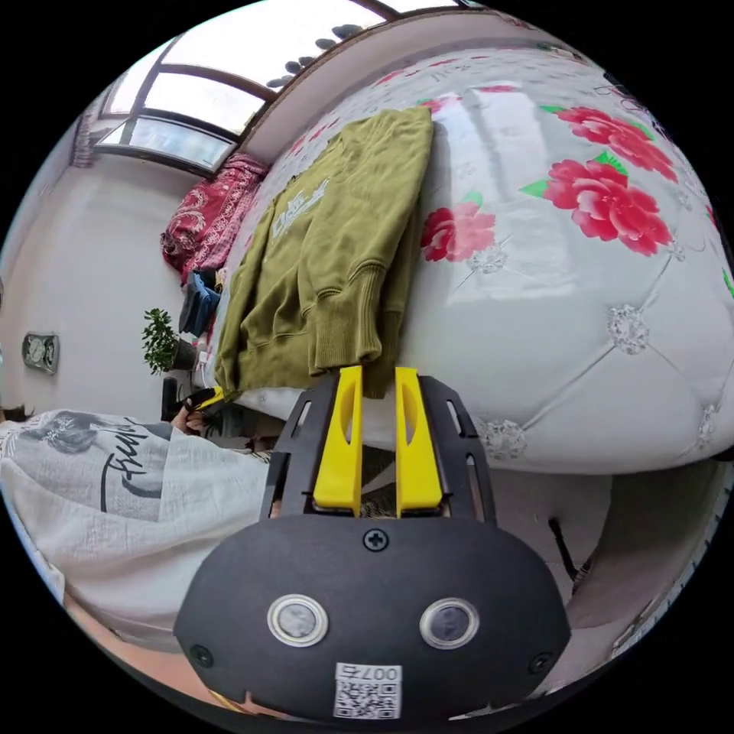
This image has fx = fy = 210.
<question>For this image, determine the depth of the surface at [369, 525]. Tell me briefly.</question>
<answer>Somewhere near 4.7 cm.</answer>
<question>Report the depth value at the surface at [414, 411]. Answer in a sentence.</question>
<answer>I'd estimate 8.9 cm.</answer>
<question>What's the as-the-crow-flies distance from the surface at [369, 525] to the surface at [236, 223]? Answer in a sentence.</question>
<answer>It comes to 169.2 cm.</answer>
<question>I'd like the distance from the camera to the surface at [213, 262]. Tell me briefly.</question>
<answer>Close to 102.0 cm.</answer>
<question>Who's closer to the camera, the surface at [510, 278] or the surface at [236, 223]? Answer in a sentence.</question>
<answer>The surface at [510, 278] is closer.</answer>
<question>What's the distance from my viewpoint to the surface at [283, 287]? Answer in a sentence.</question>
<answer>The depth is 25.1 cm.</answer>
